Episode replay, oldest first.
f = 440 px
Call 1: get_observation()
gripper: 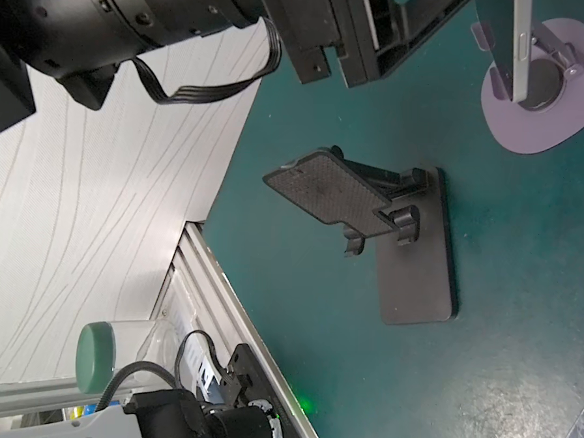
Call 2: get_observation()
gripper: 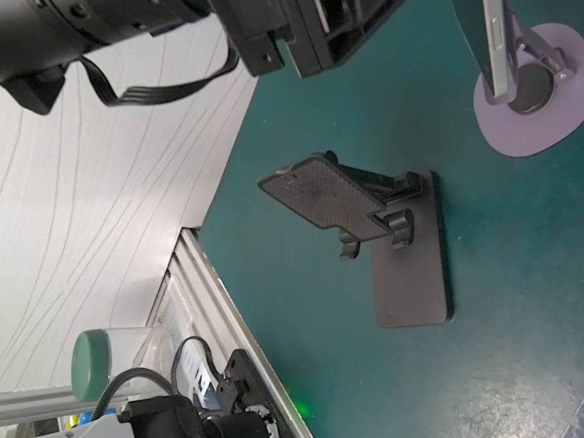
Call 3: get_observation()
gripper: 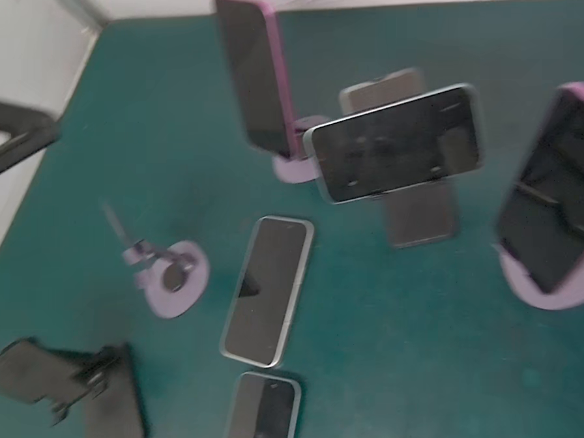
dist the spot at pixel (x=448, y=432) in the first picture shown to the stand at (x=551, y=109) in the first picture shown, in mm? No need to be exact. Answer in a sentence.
The distance separating the spot at pixel (x=448, y=432) in the first picture shown and the stand at (x=551, y=109) in the first picture shown is roughly 226 millimetres.

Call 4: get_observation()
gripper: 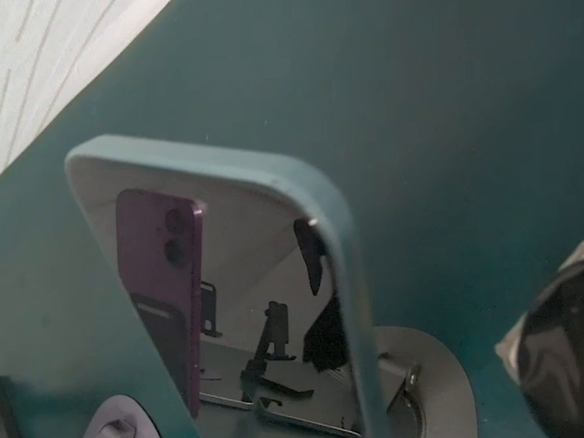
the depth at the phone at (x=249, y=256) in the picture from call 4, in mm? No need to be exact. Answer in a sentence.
The estimated depth of the phone at (x=249, y=256) in the picture from call 4 from the camera is 81 millimetres.

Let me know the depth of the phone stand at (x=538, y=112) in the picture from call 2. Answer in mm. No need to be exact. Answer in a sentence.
The distance between the lens and the phone stand at (x=538, y=112) in the picture from call 2 is 280 millimetres.

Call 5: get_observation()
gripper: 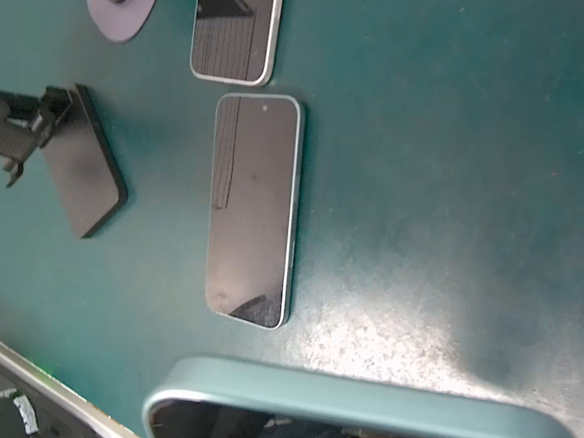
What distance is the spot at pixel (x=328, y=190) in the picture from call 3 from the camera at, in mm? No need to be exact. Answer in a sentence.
The spot at pixel (x=328, y=190) in the picture from call 3 appears at a camera distance of 405 millimetres.

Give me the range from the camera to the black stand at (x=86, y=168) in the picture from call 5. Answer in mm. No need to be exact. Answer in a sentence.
The black stand at (x=86, y=168) in the picture from call 5 appears at a camera distance of 408 millimetres.

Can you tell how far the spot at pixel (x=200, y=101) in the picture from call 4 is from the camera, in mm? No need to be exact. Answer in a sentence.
The camera is separated from the spot at pixel (x=200, y=101) in the picture from call 4 by 318 millimetres.

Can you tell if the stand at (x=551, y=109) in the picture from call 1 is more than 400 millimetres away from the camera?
no

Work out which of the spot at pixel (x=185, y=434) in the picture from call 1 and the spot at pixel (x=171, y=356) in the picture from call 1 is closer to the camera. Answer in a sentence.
Looking at the spot at pixel (x=185, y=434) in the picture from call 1 and the spot at pixel (x=171, y=356) in the picture from call 1, what sits nearer the lens is the spot at pixel (x=185, y=434) in the picture from call 1.

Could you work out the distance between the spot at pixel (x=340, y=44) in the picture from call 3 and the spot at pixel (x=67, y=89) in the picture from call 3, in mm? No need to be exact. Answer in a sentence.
Taking depth into account, the spot at pixel (x=340, y=44) in the picture from call 3 and the spot at pixel (x=67, y=89) in the picture from call 3 are 507 millimetres apart.

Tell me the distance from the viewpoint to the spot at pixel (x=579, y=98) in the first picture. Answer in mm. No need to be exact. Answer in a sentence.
From the lens, the spot at pixel (x=579, y=98) in the first picture is about 260 millimetres away.

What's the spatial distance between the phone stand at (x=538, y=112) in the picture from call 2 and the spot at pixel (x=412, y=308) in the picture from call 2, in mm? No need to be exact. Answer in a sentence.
Between the phone stand at (x=538, y=112) in the picture from call 2 and the spot at pixel (x=412, y=308) in the picture from call 2, the distance is 163 millimetres.

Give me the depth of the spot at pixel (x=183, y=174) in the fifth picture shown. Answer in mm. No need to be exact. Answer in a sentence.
The camera is separated from the spot at pixel (x=183, y=174) in the fifth picture shown by 356 millimetres.

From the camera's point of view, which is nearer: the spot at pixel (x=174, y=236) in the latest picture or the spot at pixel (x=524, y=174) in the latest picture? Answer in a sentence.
Comparing the spot at pixel (x=174, y=236) in the latest picture with the spot at pixel (x=524, y=174) in the latest picture, the nearer to the camera is the spot at pixel (x=524, y=174) in the latest picture.

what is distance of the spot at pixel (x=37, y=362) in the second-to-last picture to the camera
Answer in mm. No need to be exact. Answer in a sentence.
From where the picture was taken, the spot at pixel (x=37, y=362) in the second-to-last picture is about 379 millimetres away.

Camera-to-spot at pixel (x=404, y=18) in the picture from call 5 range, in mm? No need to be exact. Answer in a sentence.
In camera coordinates, the spot at pixel (x=404, y=18) in the picture from call 5 has a depth of 253 millimetres.

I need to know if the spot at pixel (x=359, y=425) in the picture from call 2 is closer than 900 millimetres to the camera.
yes

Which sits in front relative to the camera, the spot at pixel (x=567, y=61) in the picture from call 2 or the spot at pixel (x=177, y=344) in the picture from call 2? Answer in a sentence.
Between the spot at pixel (x=177, y=344) in the picture from call 2 and the spot at pixel (x=567, y=61) in the picture from call 2, the nearer to the camera turns out to be the spot at pixel (x=567, y=61) in the picture from call 2.

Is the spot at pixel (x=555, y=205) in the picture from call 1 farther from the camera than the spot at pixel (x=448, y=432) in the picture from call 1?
no

